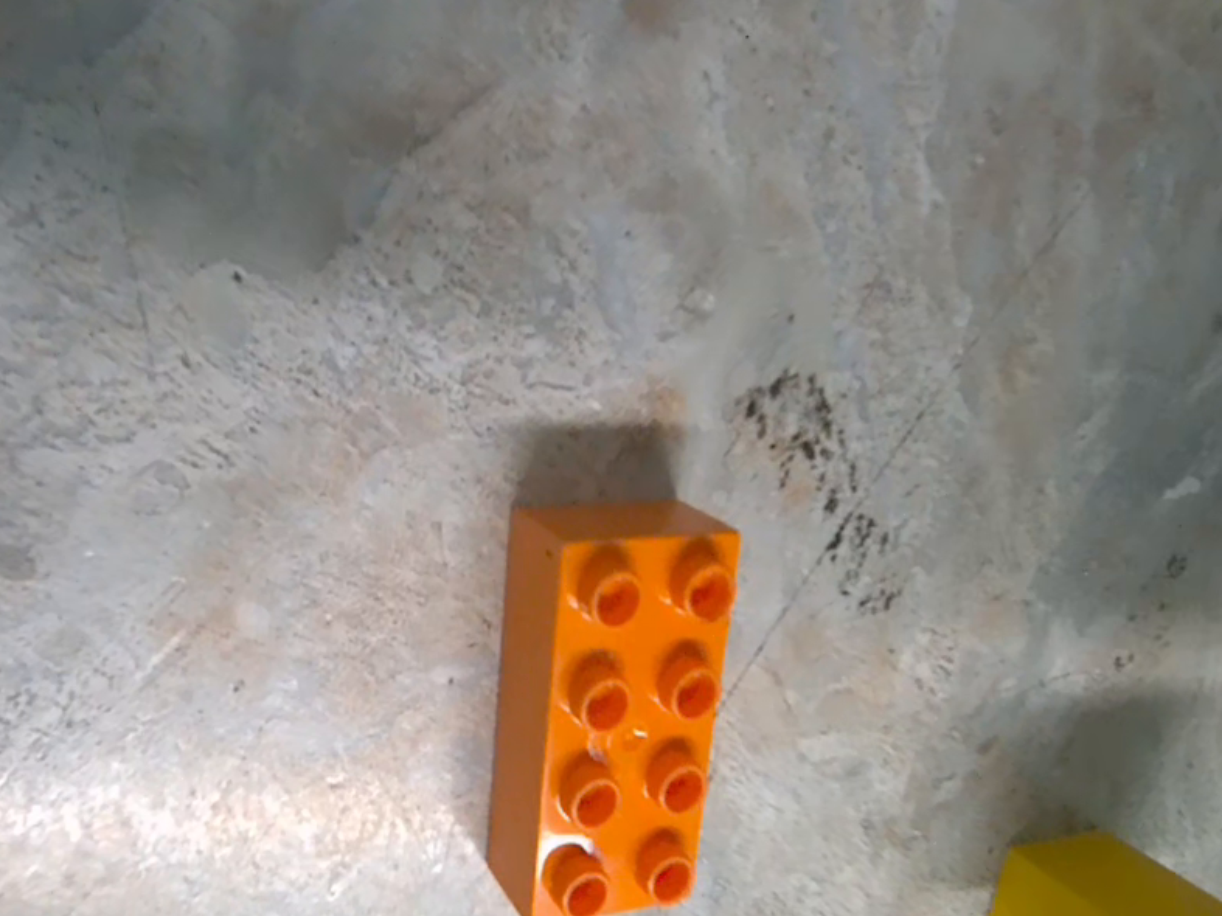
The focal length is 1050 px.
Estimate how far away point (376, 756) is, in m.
0.17
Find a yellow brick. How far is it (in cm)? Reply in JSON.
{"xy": [1095, 907], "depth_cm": 22.5}
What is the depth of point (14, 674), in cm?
14.8
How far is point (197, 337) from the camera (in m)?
0.14
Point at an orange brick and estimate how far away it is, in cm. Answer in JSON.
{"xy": [620, 590], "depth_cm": 15.8}
